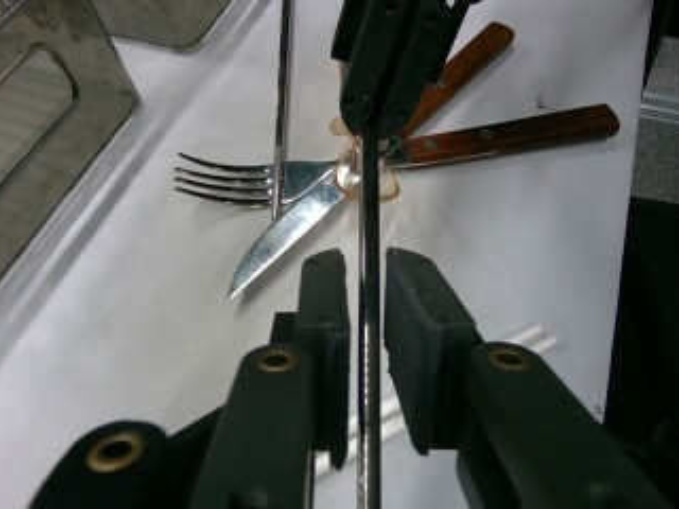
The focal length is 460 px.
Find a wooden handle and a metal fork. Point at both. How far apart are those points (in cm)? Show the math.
Wooden handle: at (584, 124), depth ≈ 21.1 cm
Metal fork: at (232, 185), depth ≈ 21.5 cm
Offset across the image ≈ 16.5 cm
Depth offset = 21.5 - 21.1 = 0.4 cm
Distance = sqrt(offset across the image^2 + depth offset^2) = sqrt(16.5^2 + 0.4^2) = 16.5 cm
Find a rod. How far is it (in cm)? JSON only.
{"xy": [285, 58], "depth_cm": 25.7}
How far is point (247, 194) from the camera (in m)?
0.213
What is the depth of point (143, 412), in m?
0.171
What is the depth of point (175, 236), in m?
0.207
